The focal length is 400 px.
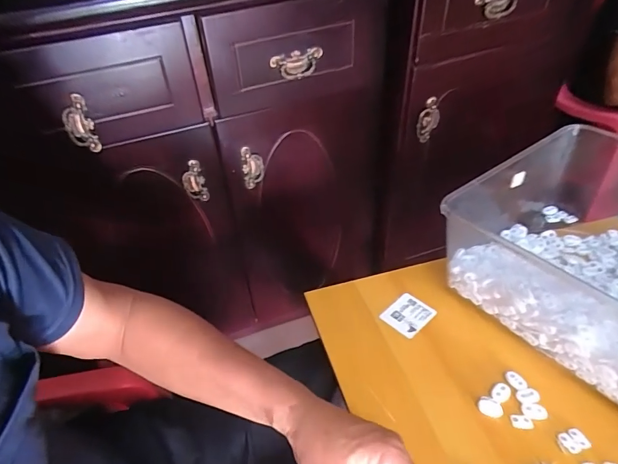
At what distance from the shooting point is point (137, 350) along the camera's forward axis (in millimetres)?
386

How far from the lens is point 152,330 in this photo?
0.384 meters

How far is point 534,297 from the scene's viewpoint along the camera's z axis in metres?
0.472

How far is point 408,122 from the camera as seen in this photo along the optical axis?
81.4 centimetres

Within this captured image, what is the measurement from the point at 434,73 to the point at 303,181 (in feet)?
1.028

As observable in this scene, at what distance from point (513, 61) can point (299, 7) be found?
448mm

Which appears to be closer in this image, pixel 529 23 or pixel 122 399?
pixel 122 399

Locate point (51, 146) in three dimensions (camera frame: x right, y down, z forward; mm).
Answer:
(-382, -126, 577)

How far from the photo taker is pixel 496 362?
47.2 centimetres

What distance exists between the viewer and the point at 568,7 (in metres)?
0.771

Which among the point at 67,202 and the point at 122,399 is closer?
the point at 122,399

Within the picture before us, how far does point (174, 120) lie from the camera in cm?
64.8

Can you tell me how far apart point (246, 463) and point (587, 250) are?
1.798 feet

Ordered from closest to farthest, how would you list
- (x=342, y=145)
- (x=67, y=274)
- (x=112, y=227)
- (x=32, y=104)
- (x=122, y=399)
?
1. (x=67, y=274)
2. (x=122, y=399)
3. (x=32, y=104)
4. (x=112, y=227)
5. (x=342, y=145)

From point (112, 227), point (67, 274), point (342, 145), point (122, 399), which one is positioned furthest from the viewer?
point (342, 145)

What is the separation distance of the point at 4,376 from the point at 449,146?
2.833 feet

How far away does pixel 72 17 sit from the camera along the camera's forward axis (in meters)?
0.500

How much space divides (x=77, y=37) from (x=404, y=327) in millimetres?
573

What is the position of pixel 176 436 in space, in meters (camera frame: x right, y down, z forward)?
(-0.156, 0.240, 0.455)

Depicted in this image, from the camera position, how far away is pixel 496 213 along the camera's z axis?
2.223 feet

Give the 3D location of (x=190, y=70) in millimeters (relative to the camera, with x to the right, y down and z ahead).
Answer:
(-183, -248, 617)

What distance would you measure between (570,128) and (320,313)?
0.437 meters

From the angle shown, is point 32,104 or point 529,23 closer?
point 32,104
